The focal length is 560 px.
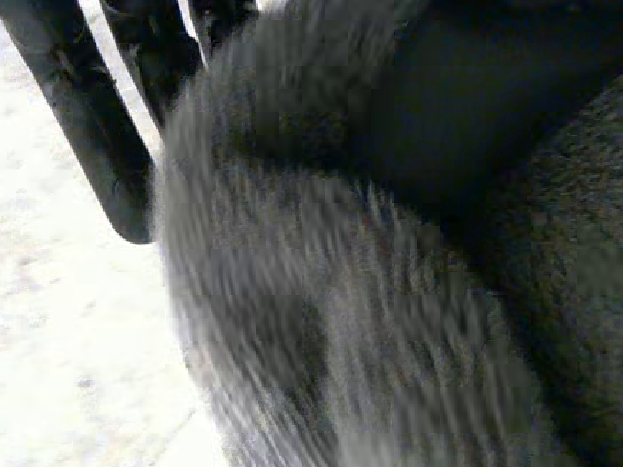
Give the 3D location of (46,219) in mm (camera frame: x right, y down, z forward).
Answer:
(-237, -12, 498)

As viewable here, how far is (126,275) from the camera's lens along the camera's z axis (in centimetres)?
52.3

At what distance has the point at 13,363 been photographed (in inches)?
19.07

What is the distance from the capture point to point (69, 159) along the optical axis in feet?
1.664

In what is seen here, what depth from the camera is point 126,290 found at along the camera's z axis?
0.522 meters

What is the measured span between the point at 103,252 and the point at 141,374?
0.391 ft

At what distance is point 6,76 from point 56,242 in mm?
153

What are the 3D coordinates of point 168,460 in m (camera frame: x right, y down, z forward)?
(-0.131, 0.207, 0.509)

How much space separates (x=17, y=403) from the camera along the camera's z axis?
1.590 feet

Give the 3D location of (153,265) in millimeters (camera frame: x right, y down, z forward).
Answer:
(-150, 31, 534)

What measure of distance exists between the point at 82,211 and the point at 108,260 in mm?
50

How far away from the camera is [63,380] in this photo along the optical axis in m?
0.499

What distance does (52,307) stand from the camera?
1.633 feet

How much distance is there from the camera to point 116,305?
51.8cm

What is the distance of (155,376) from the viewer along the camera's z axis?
1.737 ft
